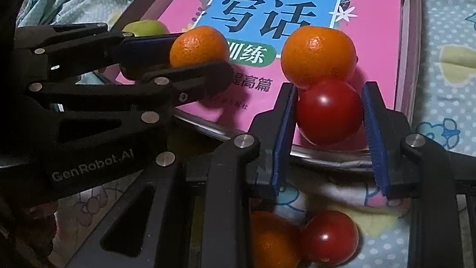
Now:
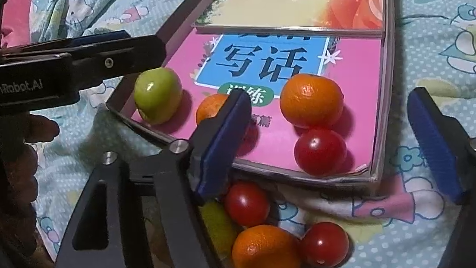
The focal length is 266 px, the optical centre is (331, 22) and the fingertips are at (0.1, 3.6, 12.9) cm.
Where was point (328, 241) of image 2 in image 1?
[335, 235]
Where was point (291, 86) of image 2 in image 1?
[295, 39]
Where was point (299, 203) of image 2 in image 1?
[301, 187]
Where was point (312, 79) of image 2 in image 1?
[320, 31]
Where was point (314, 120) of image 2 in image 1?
[322, 79]
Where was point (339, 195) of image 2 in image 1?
[350, 179]
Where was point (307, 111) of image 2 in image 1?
[314, 68]
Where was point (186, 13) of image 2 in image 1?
out of view
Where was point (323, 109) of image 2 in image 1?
[333, 66]
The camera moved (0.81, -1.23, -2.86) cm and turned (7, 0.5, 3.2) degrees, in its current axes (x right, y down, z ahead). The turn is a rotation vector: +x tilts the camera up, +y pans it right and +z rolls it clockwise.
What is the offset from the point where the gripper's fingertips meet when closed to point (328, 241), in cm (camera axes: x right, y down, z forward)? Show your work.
In image 1: (335, 235)
Lens distortion: too large to triangulate
Depth by eye ≈ 10.5 cm
Right of the camera ≈ -0.1 cm
Down from the camera ≈ 11.6 cm
Offset = (right, down, depth) - fingertips = (-0.1, 11.6, 10.5) - (0.1, 3.6, 12.9) = (-0.2, 8.0, -2.4) cm
Is that point where the fingertips would close? no
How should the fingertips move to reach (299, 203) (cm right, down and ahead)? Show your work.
In image 1: (301, 187)
Lens distortion: too large to triangulate
Depth by eye ≈ 13.1 cm
Right of the camera ≈ -1.9 cm
Down from the camera ≈ 10.8 cm
Offset = (right, down, depth) - fingertips = (-1.9, 10.8, 13.1) - (0.1, 3.6, 12.9) = (-2.0, 7.2, 0.2) cm
Is that point where the fingertips would close? no
